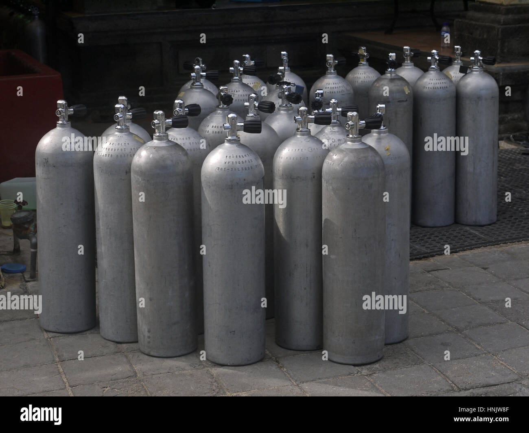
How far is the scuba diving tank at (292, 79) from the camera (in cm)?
606.6
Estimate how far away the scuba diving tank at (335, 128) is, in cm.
434.8
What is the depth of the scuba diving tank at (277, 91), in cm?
546.9
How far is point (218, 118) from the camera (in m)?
4.57
